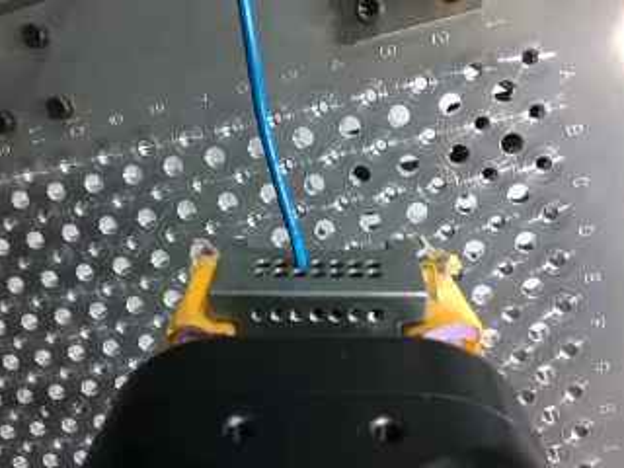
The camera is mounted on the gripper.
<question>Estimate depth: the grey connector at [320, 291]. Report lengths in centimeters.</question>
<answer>11.2 centimeters.</answer>
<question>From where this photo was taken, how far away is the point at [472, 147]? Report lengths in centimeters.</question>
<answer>23.1 centimeters.</answer>
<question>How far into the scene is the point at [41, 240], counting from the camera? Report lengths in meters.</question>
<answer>0.284 meters.</answer>
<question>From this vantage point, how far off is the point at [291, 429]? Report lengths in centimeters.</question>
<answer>7.2 centimeters.</answer>
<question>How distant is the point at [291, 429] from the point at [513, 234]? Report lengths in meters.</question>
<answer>0.187 meters.</answer>
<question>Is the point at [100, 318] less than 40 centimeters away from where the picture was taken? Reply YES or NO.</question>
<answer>YES.</answer>
